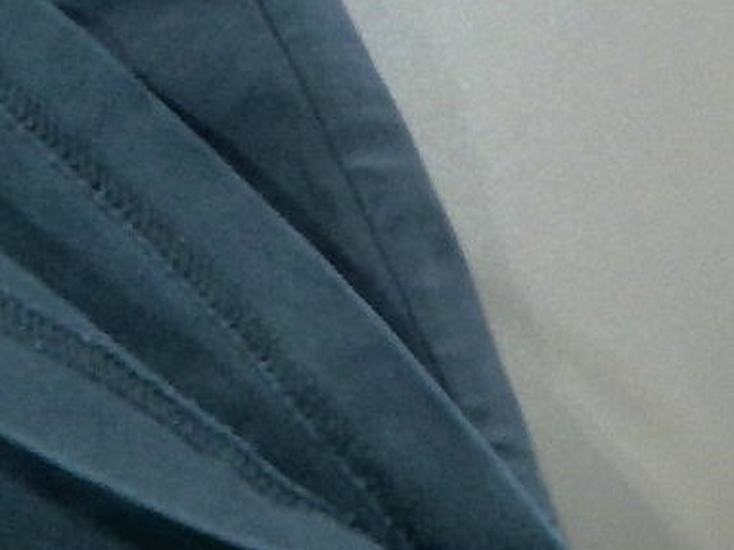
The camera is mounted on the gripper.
Operator: For this image, is the surface at [179, 481] less than 9 cm away from the camera?
Robot: No
Operator: Camera distance of the surface at [710, 273]? Tell me briefly.
Robot: It's about 15.9 cm away.
Operator: What's the z-distance of the surface at [48, 374] from the camera? Tell me briefly.
Robot: About 15.3 cm.
Operator: Guess how far the surface at [253, 443] is from the lens. Tell me briefly.
Robot: About 15.3 cm.
